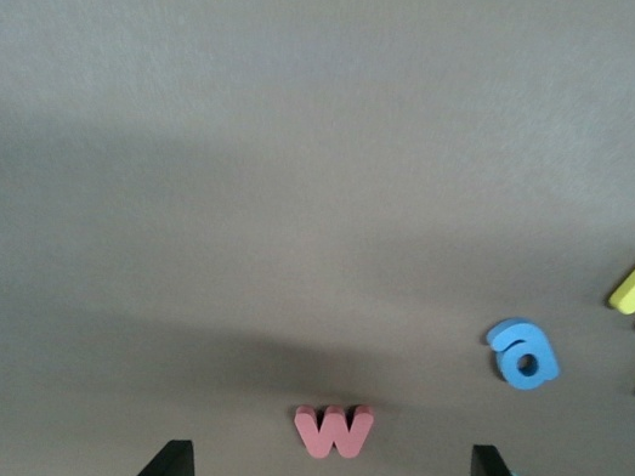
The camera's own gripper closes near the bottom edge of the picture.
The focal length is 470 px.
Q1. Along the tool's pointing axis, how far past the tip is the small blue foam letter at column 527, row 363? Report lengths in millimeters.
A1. Around 59mm to go.

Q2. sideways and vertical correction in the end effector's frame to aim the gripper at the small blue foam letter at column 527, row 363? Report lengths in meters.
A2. Move 0.087m to the right and 0.022m up.

